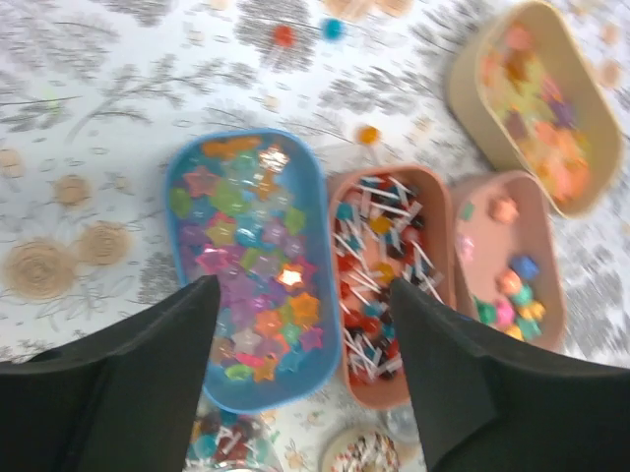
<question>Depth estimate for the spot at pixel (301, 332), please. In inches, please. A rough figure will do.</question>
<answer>12 inches</answer>
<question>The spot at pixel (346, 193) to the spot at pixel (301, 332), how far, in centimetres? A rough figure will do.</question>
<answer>11 centimetres</answer>
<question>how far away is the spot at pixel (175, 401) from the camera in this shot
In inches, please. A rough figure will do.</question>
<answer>4 inches</answer>
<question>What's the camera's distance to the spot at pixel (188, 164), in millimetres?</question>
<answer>251 millimetres</answer>
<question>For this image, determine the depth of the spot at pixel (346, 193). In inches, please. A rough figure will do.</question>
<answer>11 inches</answer>
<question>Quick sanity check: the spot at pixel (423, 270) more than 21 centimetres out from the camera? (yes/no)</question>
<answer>Yes</answer>
